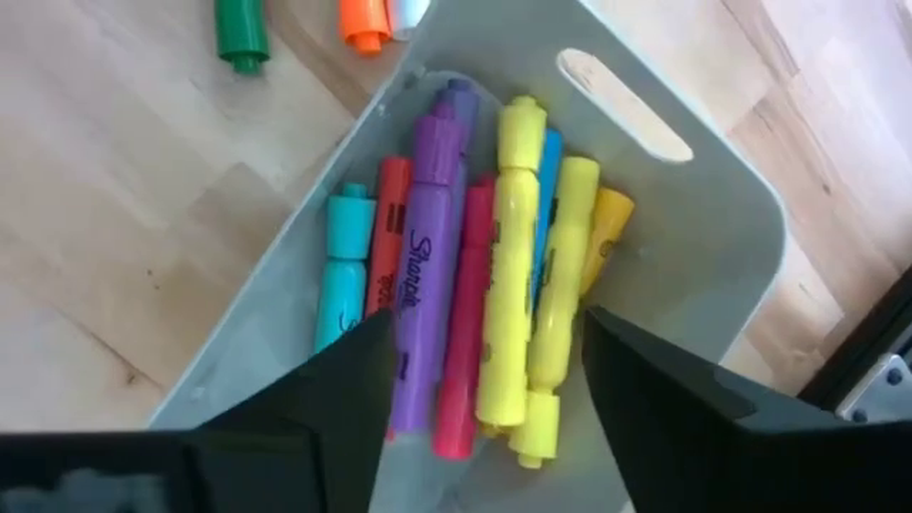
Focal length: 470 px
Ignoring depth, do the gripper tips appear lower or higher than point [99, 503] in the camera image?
higher
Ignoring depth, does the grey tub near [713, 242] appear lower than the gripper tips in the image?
no
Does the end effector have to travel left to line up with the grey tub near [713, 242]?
no
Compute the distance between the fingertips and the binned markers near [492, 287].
0.071 m
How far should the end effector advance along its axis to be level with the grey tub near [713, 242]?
0.059 m
